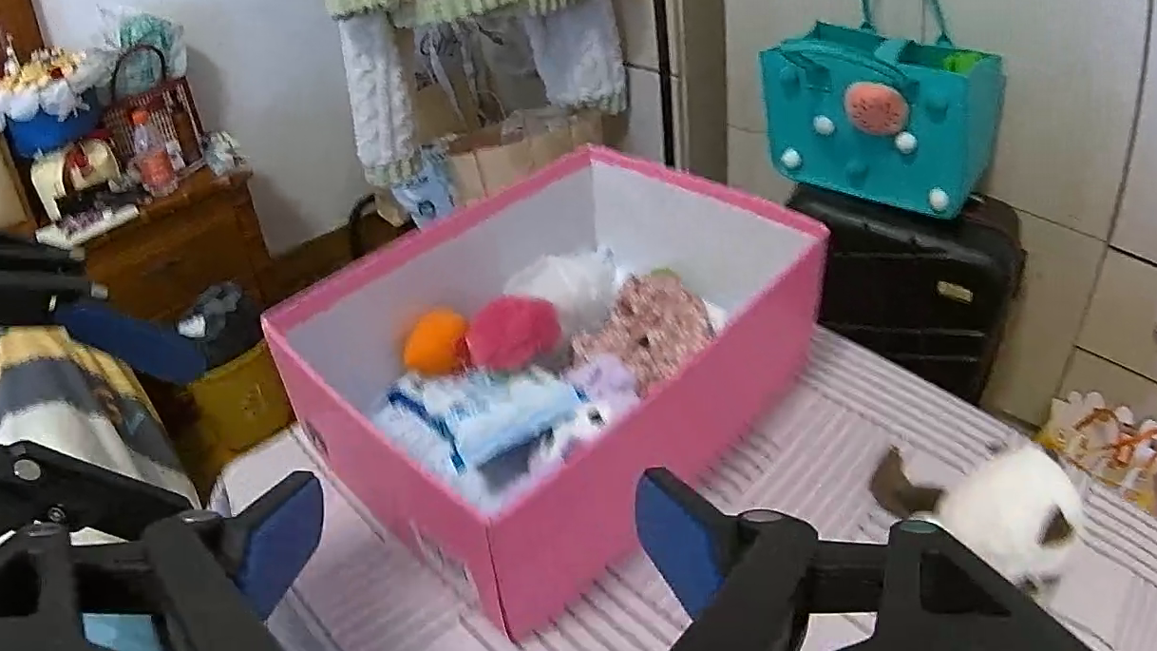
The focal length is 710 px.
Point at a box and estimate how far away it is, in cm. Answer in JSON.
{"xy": [749, 255], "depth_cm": 44.9}
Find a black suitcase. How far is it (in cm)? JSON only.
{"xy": [919, 289], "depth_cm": 81.5}
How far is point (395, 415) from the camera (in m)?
0.48
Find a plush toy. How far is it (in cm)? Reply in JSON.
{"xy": [433, 349], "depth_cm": 45.5}
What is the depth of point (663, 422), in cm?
32.7
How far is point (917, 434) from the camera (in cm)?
38.8
